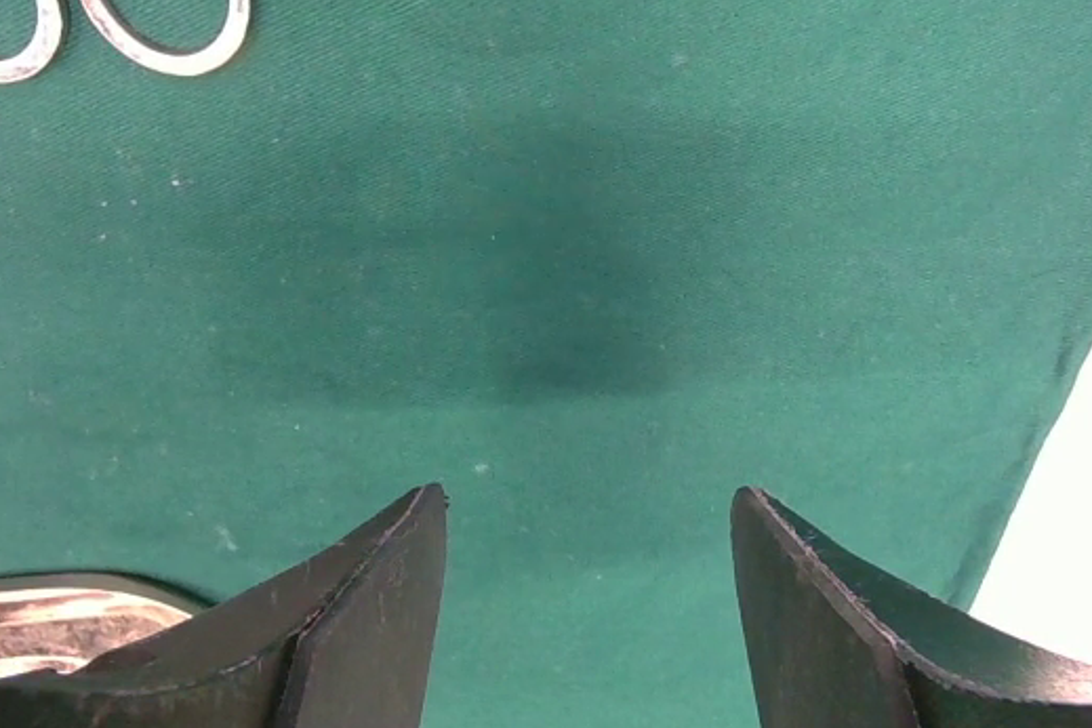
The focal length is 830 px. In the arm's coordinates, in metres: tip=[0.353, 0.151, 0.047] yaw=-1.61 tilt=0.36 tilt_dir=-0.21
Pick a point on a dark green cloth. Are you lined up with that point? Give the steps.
Dark green cloth: pixel (600, 211)
Spot straight below the gripper: (579, 411)
Gap right in the picture ≈ 0.004 m
Gap up in the picture ≈ 0.044 m
Picture right, in the arm's axes = (cos(yaw), sin(yaw)) = (cos(-1.61), sin(-1.61)) = (-0.039, -0.999)
Picture up, in the arm's axes = (-sin(yaw), cos(yaw)) = (0.999, -0.039)
Move = gap right × picture right + gap up × picture up = 0.004 × (-0.039, -0.999) + 0.044 × (0.999, -0.039) = (0.044, -0.006) m
Target = tip + move = (0.353, 0.151) + (0.044, -0.006) = (0.397, 0.145) m
Distance to move = √(0.044² + (-0.006)²) = 0.044 m
Lined up (within 0.02 m)? 0.044 ≥ 0.02, so no
